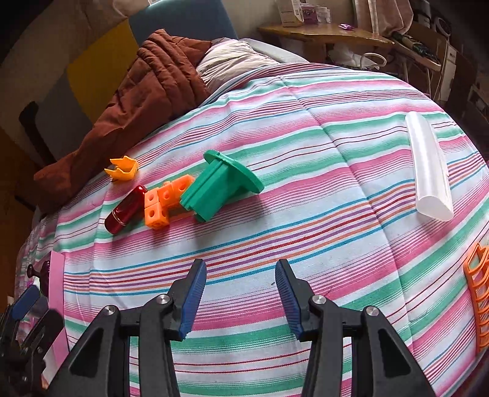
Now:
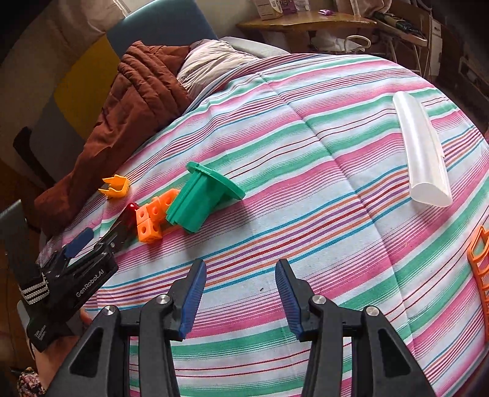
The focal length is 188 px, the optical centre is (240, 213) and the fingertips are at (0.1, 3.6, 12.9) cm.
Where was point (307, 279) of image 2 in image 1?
[318, 276]
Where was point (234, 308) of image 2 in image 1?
[241, 302]
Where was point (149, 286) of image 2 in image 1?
[150, 273]
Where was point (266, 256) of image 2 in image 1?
[280, 251]
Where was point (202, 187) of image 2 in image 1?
[222, 176]
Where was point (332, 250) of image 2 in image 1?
[344, 250]
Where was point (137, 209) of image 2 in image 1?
[146, 192]
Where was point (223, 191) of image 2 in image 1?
[241, 183]
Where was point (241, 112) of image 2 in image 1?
[260, 111]
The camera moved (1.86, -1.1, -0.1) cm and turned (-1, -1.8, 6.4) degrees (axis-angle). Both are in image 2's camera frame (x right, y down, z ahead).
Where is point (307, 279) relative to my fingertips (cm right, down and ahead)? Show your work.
Match in image 1: (318, 276)
Lens distortion: too large to triangulate
Depth ≈ 12.9 cm
Right of the camera ≈ 5.1 cm
Down from the camera ≈ 5.0 cm
Offset = (right, down, depth) - fingertips = (5.1, 5.0, 12.9) - (0.1, 3.6, 12.9) = (5.0, 1.4, 0.0) cm
Between the fingers? maybe
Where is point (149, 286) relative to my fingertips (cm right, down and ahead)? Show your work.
Match in image 1: (150, 273)
Lens distortion: too large to triangulate
Depth ≈ 17.4 cm
Right of the camera ≈ -9.8 cm
Down from the camera ≈ 8.0 cm
Offset = (right, down, depth) - fingertips = (-9.8, 8.0, 17.4) - (0.1, 3.6, 12.9) = (-9.9, 4.4, 4.5) cm
Between the fingers? no
